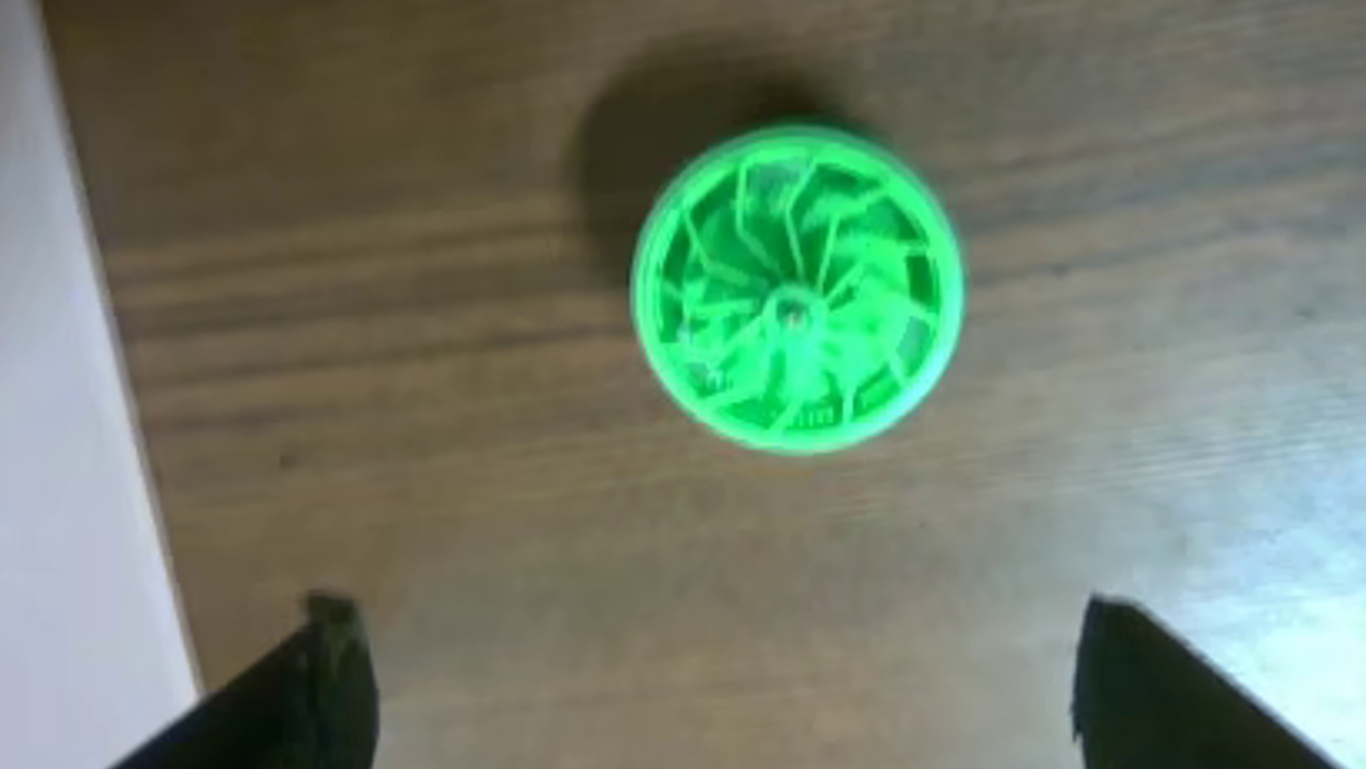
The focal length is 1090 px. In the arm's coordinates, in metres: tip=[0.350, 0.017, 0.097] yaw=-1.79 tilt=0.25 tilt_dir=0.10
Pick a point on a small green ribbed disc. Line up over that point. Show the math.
Small green ribbed disc: pixel (797, 271)
Where the gripper would land: (737, 398)
Error right in the image ≈ 0.009 m
Error up in the image ≈ 0.021 m
Image right, in the arm's axes = (cos(yaw), sin(yaw)) = (cos(-1.79), sin(-1.79)) = (-0.217, -0.976)
Image up, in the arm's axes = (-sin(yaw), cos(yaw)) = (0.976, -0.217)
Move = error right × image right + error up × image up = 0.009 × (-0.217, -0.976) + 0.021 × (0.976, -0.217) = (0.019, -0.013) m
Goal = tip + move = (0.350, 0.017) + (0.019, -0.013) = (0.369, 0.004) m
Length of the move = √(0.019² + (-0.013)²) = 0.023 m
Lined up already (within 0.02 m)? 0.023 ≥ 0.02, so no
